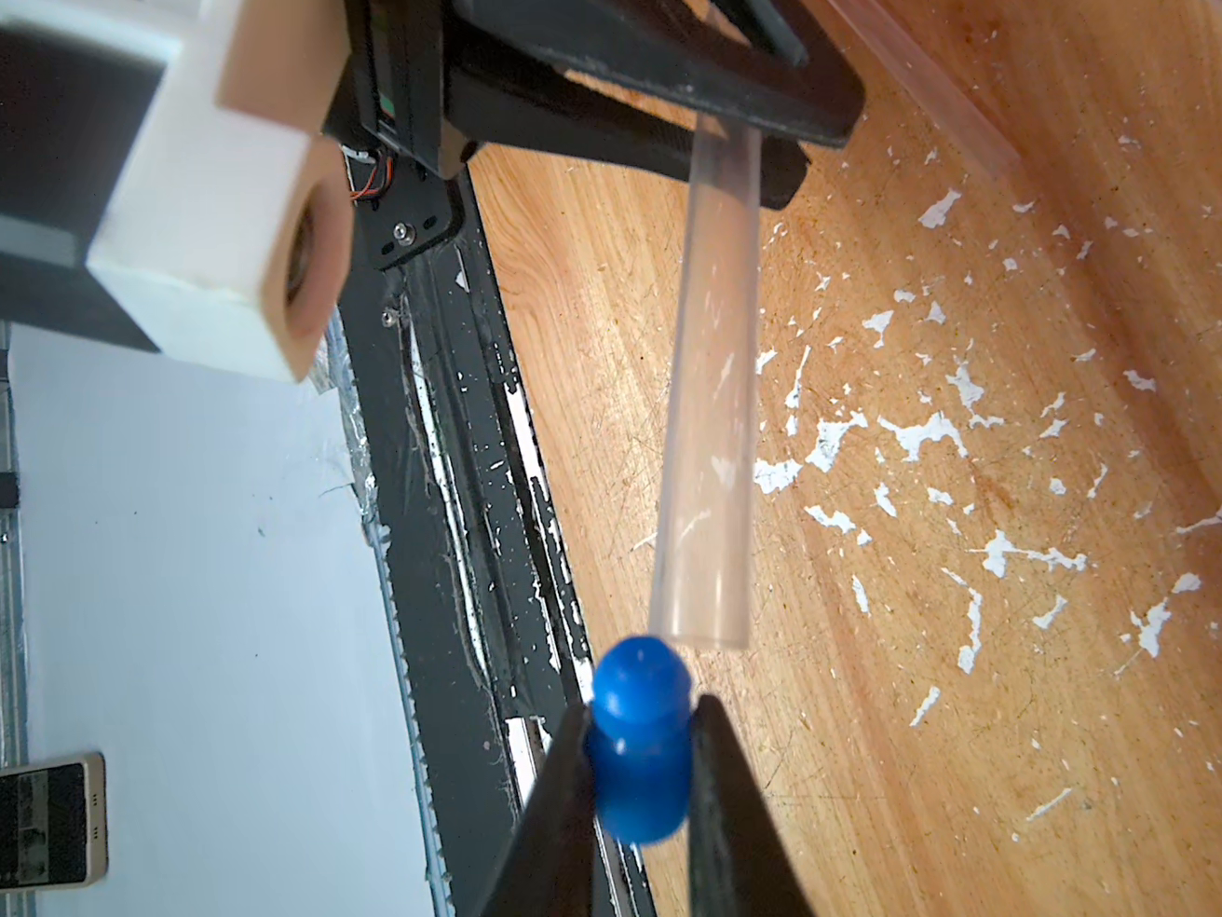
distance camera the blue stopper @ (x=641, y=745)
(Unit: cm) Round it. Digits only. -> 8
